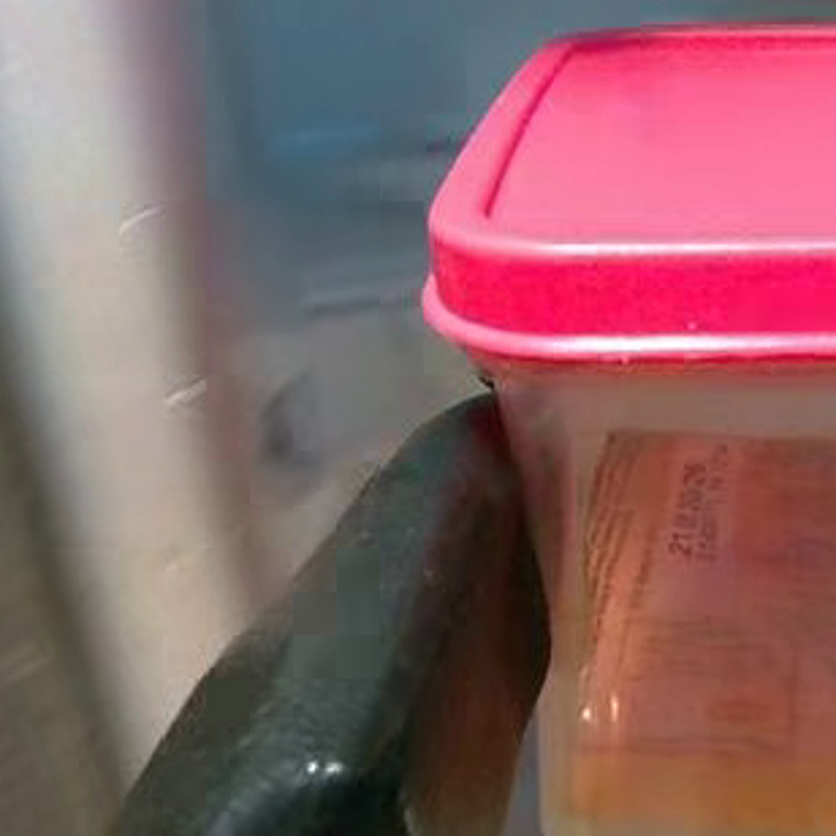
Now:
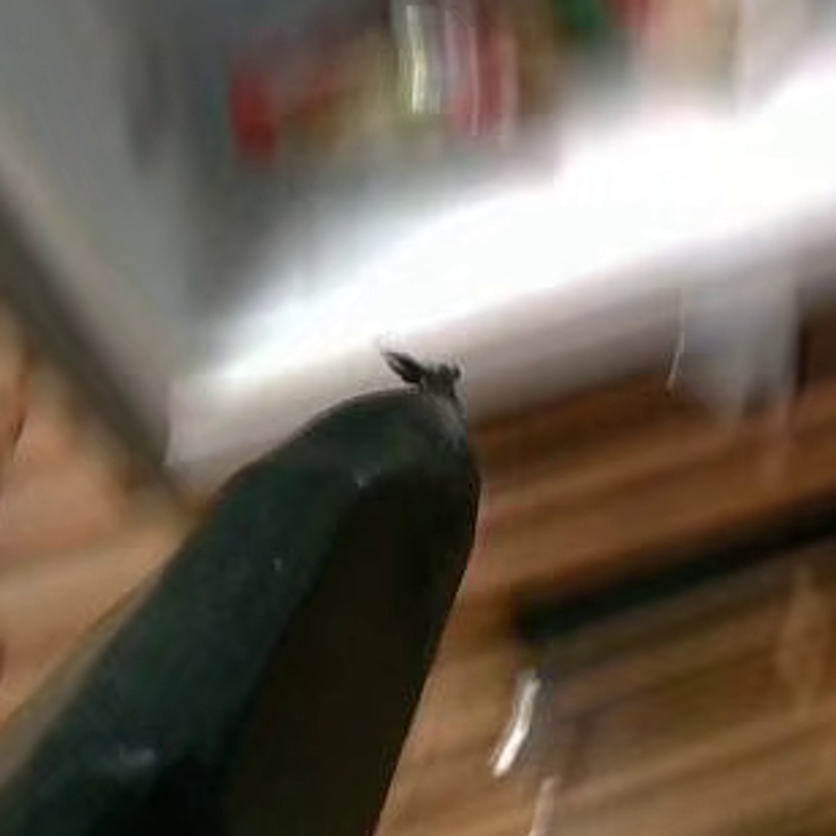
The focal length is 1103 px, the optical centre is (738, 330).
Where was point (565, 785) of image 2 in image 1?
out of view
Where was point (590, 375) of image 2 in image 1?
out of view
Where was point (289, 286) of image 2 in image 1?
out of view
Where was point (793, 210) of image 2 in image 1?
out of view
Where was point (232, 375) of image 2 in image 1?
out of view
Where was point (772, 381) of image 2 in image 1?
out of view
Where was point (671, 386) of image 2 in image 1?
out of view
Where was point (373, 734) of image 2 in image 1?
on the gripper
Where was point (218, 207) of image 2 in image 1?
out of view
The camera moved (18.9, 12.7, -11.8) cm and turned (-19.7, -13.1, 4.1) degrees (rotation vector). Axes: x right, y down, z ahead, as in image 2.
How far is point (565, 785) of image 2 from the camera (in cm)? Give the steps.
Match in image 1: out of view, so can't triangulate
Depth by eye ≈ 51.3 cm
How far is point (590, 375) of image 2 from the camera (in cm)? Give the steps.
Match in image 1: out of view, so can't triangulate
Depth by eye ≈ 39.1 cm
